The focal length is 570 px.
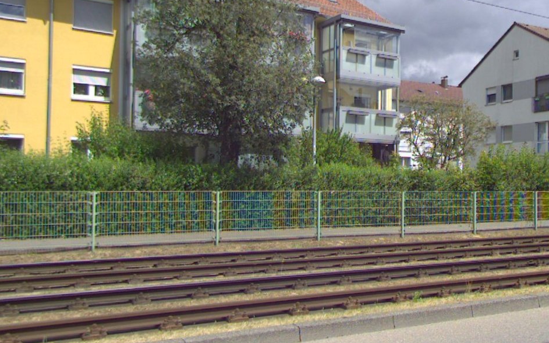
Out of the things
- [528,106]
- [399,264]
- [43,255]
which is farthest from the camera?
[528,106]

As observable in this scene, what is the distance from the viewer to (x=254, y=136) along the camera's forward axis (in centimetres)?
1517

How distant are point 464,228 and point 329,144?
233 inches

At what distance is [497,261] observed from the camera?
1027cm

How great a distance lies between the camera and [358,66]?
82.3 ft

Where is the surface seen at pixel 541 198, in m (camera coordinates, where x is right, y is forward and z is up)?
(9.73, 20.00, -0.96)

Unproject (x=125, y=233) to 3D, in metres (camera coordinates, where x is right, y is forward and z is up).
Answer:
(-3.29, 13.30, -1.35)

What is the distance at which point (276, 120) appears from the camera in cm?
1482

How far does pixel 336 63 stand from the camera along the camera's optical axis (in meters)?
24.6

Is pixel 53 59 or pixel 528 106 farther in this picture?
pixel 528 106

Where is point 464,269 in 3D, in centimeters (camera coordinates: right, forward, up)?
(322, 940, -159)

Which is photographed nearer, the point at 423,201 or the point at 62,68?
the point at 423,201

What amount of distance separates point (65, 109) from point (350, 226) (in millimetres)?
12603

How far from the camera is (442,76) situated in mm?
71715

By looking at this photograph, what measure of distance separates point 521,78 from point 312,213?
28.4 meters

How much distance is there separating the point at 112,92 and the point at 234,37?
1024 cm

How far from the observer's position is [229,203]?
1535 cm

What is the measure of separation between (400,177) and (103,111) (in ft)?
39.7

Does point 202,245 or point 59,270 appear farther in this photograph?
point 202,245

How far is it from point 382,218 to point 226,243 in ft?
14.4

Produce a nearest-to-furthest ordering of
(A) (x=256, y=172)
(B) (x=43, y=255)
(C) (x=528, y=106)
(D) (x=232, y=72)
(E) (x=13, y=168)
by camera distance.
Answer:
(B) (x=43, y=255), (E) (x=13, y=168), (D) (x=232, y=72), (A) (x=256, y=172), (C) (x=528, y=106)

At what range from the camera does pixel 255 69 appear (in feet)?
49.3

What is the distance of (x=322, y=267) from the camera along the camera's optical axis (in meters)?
9.89
